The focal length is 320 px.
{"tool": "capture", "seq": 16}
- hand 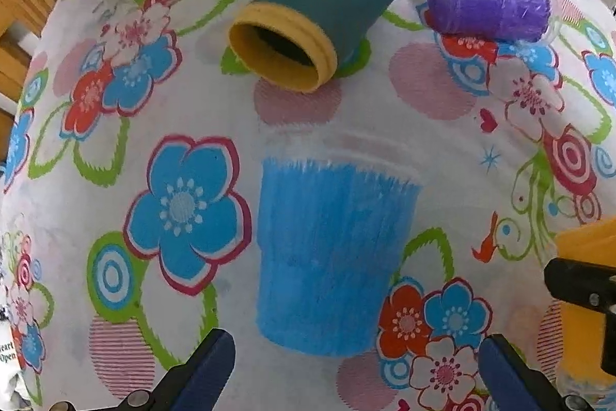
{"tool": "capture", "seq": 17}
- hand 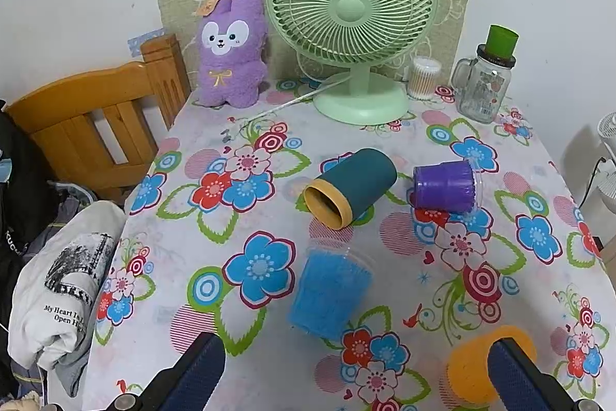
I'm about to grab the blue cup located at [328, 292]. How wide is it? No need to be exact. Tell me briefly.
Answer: Best guess: 6 cm.
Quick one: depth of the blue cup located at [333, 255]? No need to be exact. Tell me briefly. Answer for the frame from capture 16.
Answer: Maybe 11 cm.
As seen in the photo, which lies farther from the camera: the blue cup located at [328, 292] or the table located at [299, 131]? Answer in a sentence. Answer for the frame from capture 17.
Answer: The farther one is the table.
